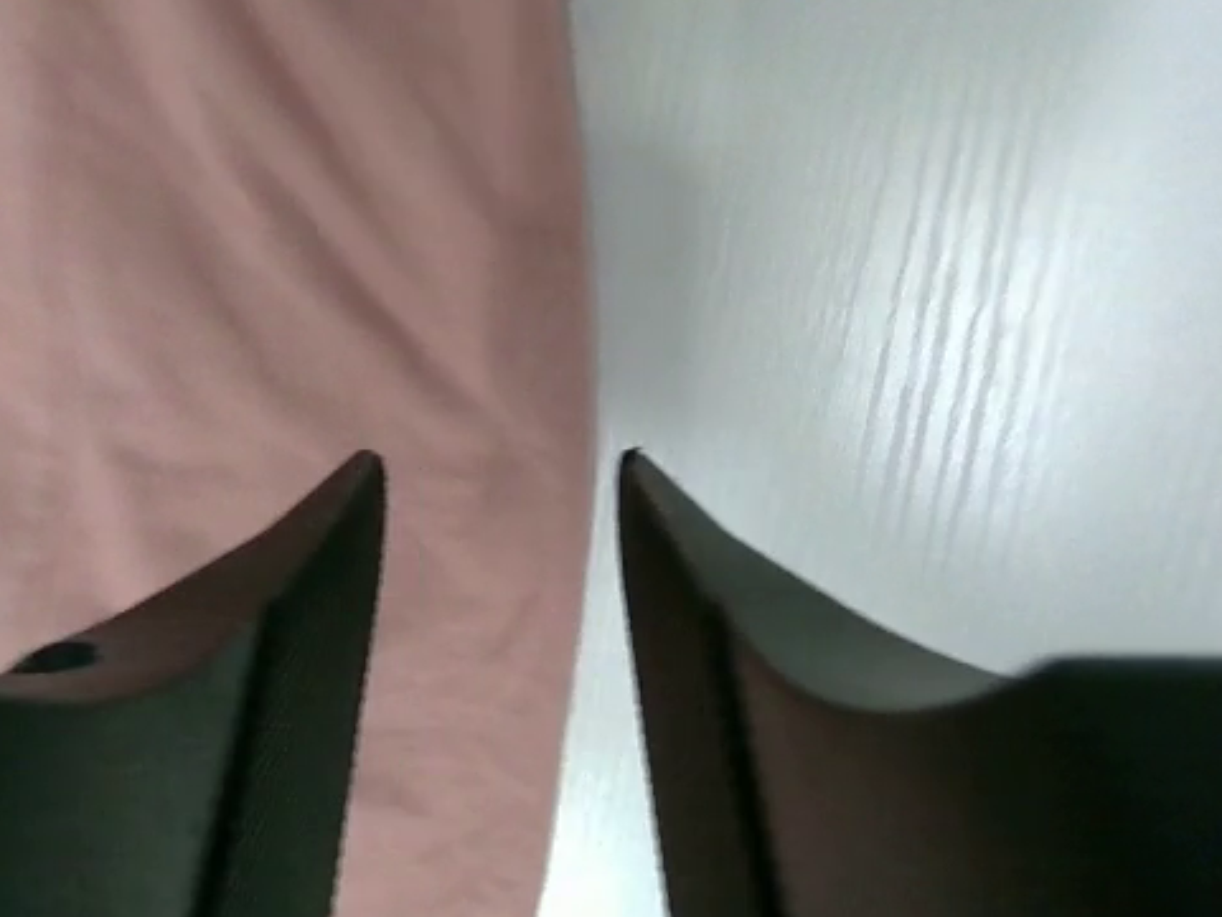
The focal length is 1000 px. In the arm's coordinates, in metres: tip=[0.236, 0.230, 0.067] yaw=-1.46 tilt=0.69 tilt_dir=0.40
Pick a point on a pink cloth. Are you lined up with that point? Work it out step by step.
Pink cloth: pixel (171, 107)
Going straight down, the gripper lands at: (564, 368)
Error right in the image ≈ -0.079 m
Error up in the image ≈ 0.053 m
Image right, in the arm's axes = (cos(yaw), sin(yaw)) = (cos(-1.46), sin(-1.46)) = (0.111, -0.994)
Image up, in the arm's axes = (-sin(yaw), cos(yaw)) = (0.994, 0.111)
Move = error right * image right + error up * image up = -0.079 * (0.111, -0.994) + 0.053 * (0.994, 0.111) = (0.044, 0.084) m
Goal = tip + move = (0.236, 0.230) + (0.044, 0.084) = (0.280, 0.314) m
Length of the move = sqrt(0.044^2 + 0.084^2) = 0.095 m
Lined up (within 0.02 m)? 0.095 >= 0.02, so no
